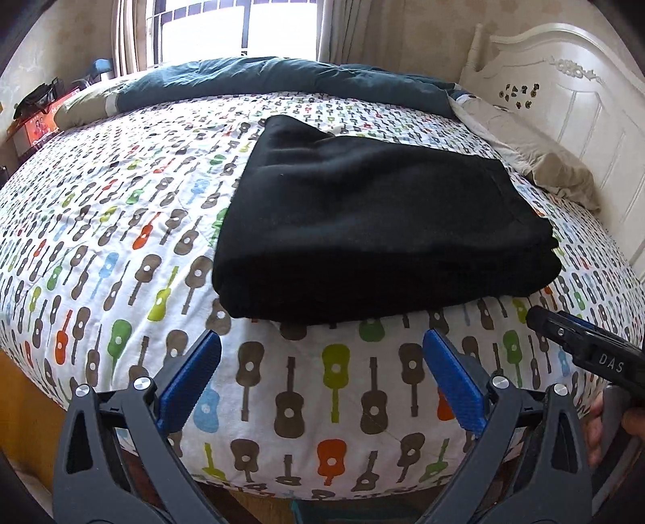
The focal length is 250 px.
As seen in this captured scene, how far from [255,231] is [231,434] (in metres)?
0.119

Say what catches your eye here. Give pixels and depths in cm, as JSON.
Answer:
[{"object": "black pants", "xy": [375, 225], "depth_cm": 14.6}, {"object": "bed", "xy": [121, 225], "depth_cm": 19.1}]

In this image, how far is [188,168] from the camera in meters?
0.269

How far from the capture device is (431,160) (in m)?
0.221

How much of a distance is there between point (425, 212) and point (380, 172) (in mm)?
58

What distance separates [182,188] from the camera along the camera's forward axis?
0.239 metres

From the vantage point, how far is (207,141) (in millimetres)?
330

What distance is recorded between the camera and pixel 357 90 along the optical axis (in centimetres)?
62.8

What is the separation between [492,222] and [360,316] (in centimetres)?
13.9

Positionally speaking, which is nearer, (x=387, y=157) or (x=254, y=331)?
(x=254, y=331)

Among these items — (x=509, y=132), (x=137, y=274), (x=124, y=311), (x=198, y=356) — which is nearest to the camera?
(x=198, y=356)

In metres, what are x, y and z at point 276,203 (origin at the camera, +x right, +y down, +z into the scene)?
(-0.029, -0.036, 0.151)

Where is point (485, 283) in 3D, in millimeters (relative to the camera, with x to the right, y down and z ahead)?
(121, 16, 156)

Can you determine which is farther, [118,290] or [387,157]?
[387,157]

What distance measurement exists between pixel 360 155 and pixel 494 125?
0.626 meters

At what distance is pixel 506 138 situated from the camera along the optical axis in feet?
1.529

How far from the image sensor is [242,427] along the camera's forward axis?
115 millimetres

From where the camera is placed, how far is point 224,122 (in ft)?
1.282
